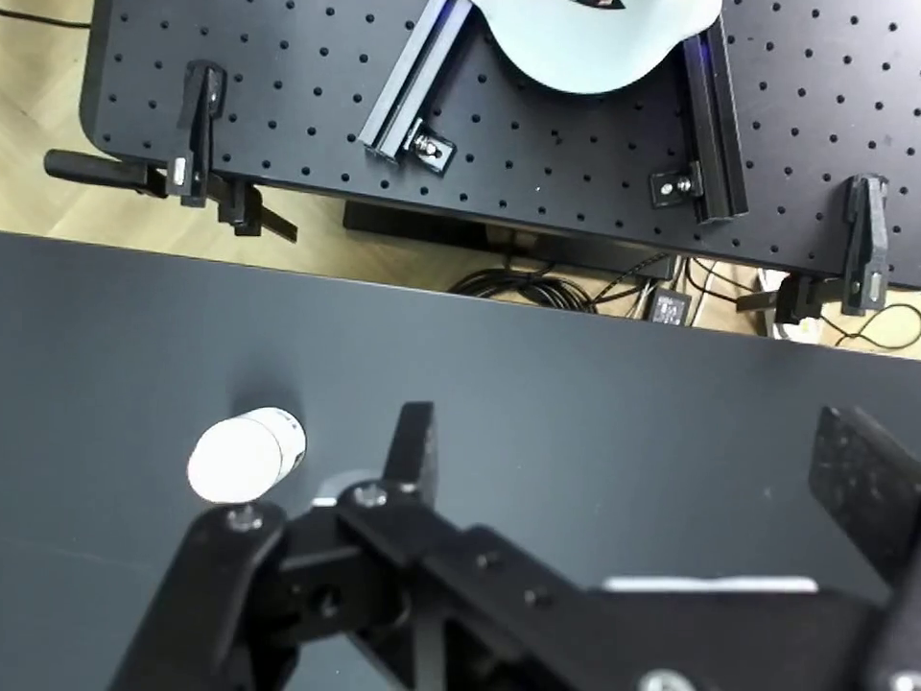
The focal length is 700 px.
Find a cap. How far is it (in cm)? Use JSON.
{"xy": [236, 457], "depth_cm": 46.4}
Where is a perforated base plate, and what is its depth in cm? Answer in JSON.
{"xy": [862, 75], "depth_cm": 53.7}
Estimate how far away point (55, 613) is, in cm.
54.7
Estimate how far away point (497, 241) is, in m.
1.29
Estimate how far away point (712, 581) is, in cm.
55.2
